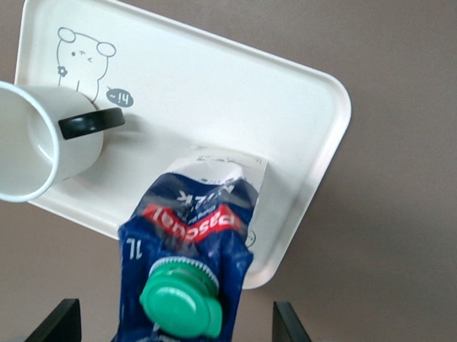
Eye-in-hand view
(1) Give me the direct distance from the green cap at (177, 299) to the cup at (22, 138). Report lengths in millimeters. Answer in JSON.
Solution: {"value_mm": 270}
